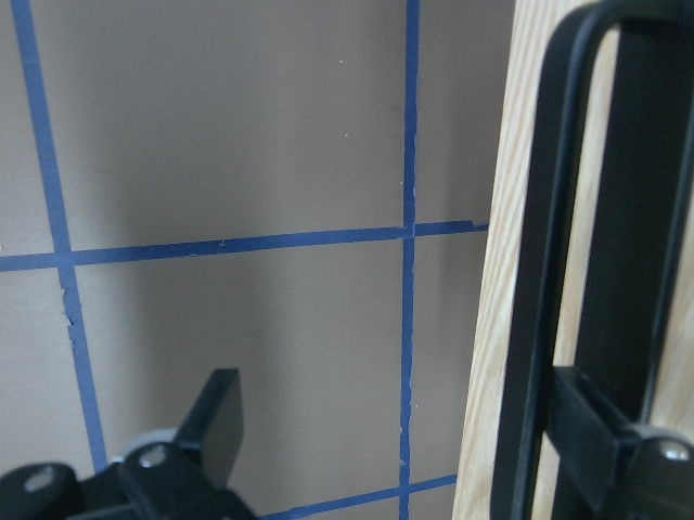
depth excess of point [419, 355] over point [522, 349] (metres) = 0.29
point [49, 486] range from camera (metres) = 0.09
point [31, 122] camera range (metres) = 0.31
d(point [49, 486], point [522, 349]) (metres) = 0.11
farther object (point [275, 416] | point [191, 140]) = point [275, 416]
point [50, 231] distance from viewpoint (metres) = 0.32
